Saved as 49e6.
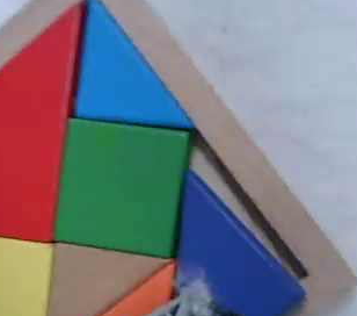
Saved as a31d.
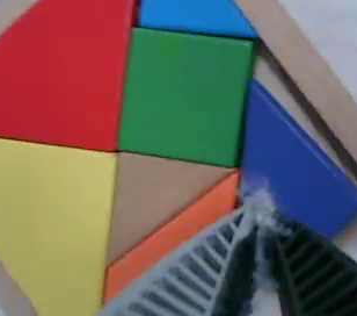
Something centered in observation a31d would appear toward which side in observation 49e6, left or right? left
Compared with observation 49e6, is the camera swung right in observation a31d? no
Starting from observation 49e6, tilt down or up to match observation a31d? down
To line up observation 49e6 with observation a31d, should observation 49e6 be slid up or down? up
